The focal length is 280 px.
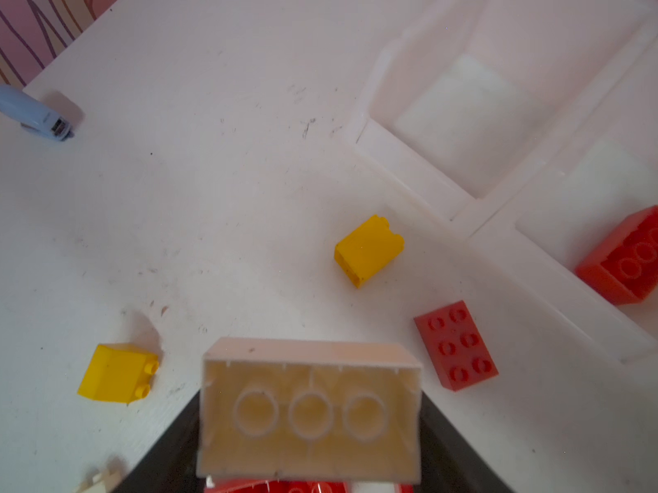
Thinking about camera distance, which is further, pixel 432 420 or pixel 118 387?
pixel 118 387

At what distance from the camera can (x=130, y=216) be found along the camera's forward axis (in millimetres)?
242

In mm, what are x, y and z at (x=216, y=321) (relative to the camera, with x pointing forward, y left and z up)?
(217, 92, -57)

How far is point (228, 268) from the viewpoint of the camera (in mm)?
229

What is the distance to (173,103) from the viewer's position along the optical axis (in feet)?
0.912

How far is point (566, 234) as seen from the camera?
235 mm

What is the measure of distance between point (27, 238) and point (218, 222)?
185 millimetres

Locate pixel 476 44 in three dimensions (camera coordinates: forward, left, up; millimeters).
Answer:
(276, -139, 179)

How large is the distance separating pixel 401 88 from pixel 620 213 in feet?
0.647

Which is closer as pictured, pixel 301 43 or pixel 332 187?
pixel 332 187

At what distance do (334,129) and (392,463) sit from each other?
24.9 centimetres

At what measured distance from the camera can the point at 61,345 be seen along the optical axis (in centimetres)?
21.0

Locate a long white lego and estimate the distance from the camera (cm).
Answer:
[311,397], 8.3 cm

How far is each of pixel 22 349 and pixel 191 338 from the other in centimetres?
14.7

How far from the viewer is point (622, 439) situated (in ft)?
0.650

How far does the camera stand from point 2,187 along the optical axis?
250 millimetres

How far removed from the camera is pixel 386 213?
0.243 metres

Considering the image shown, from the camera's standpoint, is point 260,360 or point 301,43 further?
point 301,43
